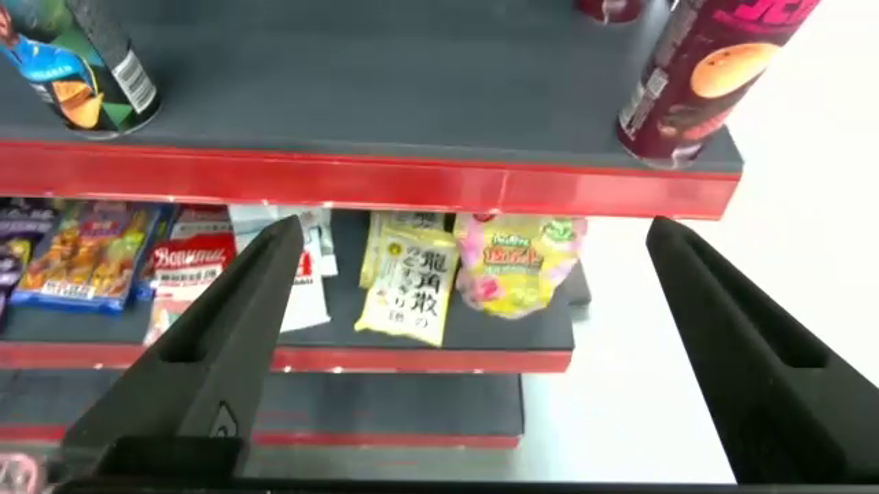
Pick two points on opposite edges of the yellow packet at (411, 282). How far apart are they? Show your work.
Real size ≈ 11.8 cm
Opposite edges: (376, 275), (451, 290)
Apparent size = √((451 - 376)² + (290 - 275)²) = 76 px
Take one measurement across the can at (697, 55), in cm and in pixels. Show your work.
Real size ≈ 5.9 cm
Opposite edges: (665, 30), (744, 91)
Apparent size = √((744 - 665)² + (91 - 30)²) = 100 px
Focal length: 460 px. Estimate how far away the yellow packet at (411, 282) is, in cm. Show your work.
Distance = focal length · real size / apparent size = 460 · 11.8 / 76 = 71.4 cm
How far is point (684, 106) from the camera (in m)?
0.28
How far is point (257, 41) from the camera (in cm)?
38.6
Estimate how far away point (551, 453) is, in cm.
106.0
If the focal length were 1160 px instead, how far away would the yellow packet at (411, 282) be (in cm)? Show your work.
Distance = focal length · real size / apparent size = 1160 · 11.8 / 76 = 180.1 cm
